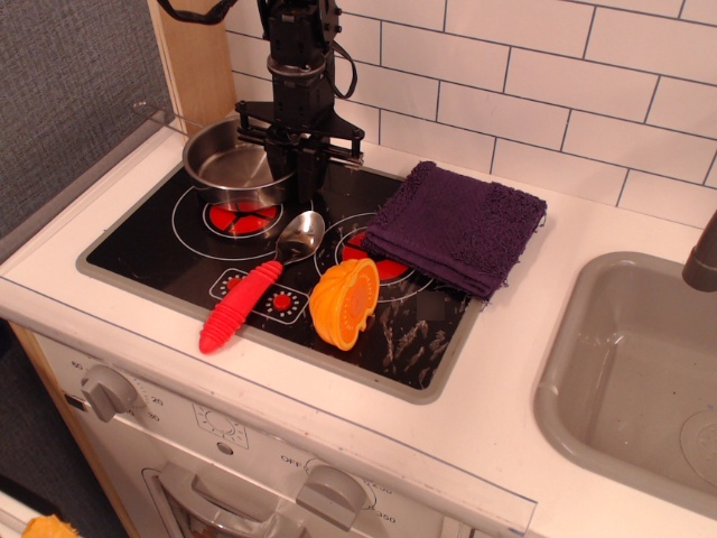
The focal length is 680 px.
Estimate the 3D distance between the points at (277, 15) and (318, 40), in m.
0.033
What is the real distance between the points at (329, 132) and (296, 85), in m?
0.041
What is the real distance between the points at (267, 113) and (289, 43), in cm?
6.6
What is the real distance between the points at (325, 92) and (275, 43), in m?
0.058
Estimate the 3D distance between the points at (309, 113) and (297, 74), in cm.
3.4
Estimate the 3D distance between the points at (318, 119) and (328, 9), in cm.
7.9
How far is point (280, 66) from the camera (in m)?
0.463
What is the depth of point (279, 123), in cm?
49.8
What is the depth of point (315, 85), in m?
0.481
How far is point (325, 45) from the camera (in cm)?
46.0
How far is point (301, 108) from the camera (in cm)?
48.2
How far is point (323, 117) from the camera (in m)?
0.503
